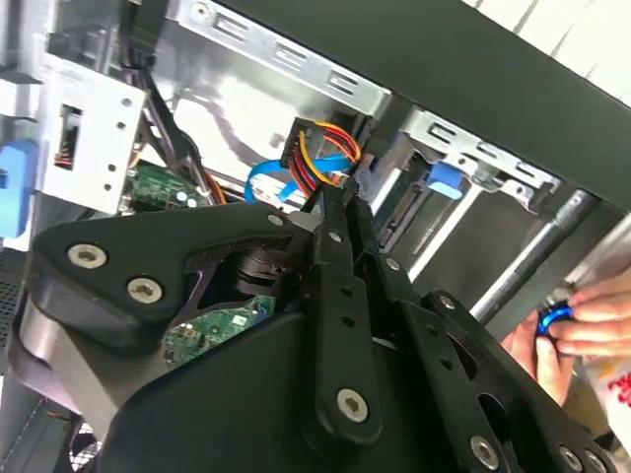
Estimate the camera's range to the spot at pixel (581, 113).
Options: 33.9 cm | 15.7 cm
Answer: 15.7 cm
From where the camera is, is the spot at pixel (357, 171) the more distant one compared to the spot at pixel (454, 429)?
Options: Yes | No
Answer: Yes
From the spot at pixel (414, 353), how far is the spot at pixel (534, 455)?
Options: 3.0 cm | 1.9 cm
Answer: 3.0 cm
